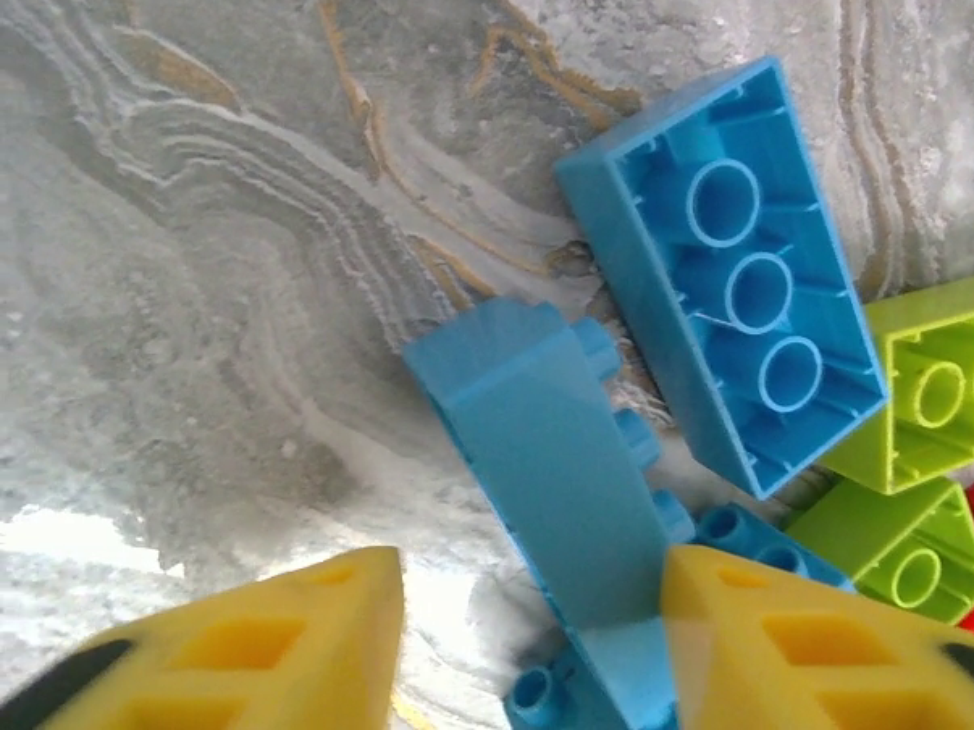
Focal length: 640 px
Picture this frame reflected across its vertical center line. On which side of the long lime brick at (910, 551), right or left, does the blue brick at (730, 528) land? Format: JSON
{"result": "right"}
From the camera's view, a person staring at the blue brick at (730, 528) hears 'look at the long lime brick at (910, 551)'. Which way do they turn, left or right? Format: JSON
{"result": "right"}
